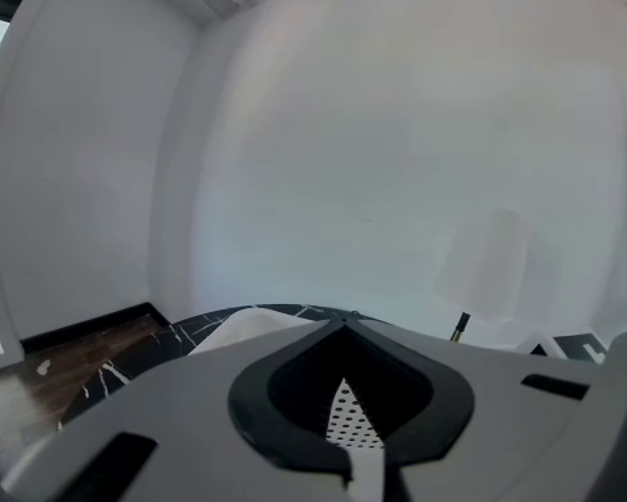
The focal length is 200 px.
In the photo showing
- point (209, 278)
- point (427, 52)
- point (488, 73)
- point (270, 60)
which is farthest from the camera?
point (209, 278)

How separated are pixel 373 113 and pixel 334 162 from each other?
199 millimetres

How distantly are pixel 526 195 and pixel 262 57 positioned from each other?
1108mm

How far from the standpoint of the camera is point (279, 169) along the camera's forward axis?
0.673 metres

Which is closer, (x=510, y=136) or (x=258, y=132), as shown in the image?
(x=510, y=136)

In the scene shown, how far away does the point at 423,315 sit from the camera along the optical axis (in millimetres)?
556

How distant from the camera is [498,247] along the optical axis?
360 millimetres

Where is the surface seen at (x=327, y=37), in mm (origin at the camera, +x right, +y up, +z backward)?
(24, 780, -498)

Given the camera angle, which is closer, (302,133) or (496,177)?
(496,177)

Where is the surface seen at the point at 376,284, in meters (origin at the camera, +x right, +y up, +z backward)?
(0.191, -0.108, -0.600)

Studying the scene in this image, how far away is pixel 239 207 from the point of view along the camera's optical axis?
0.780 meters

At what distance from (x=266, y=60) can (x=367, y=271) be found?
3.063 ft

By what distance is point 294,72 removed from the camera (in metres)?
0.580

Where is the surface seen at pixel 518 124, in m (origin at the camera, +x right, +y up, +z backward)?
(0.578, 0.345, -0.322)

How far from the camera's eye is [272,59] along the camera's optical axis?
606 millimetres

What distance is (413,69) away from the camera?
0.415 m

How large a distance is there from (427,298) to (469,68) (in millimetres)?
729

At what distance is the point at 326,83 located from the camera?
54.1 cm

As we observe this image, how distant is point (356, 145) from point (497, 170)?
1.387 feet

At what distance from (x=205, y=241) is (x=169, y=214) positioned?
0.368 metres

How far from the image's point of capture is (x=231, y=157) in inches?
29.98

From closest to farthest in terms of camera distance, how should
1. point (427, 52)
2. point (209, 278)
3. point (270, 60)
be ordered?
point (427, 52)
point (270, 60)
point (209, 278)

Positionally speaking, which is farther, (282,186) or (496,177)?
(282,186)
